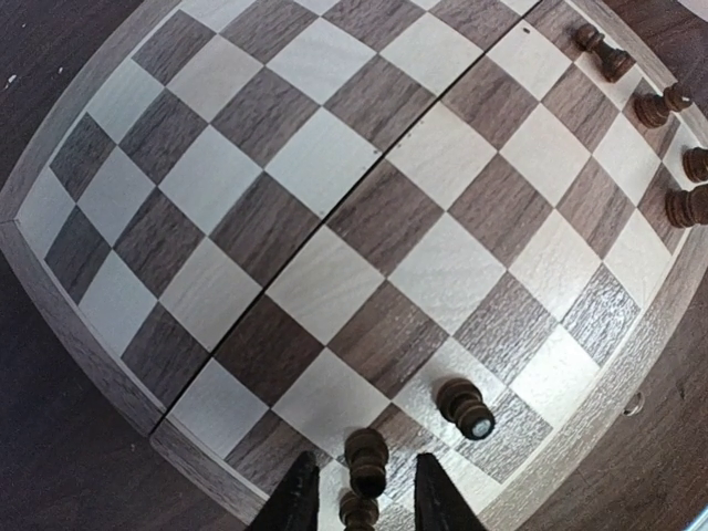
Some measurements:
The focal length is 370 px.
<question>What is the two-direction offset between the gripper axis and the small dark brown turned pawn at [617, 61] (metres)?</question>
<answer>right 0.102 metres, up 0.121 metres</answer>
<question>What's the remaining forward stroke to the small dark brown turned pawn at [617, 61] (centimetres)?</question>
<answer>about 7.5 centimetres</answer>
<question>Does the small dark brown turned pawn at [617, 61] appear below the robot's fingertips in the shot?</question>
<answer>no</answer>
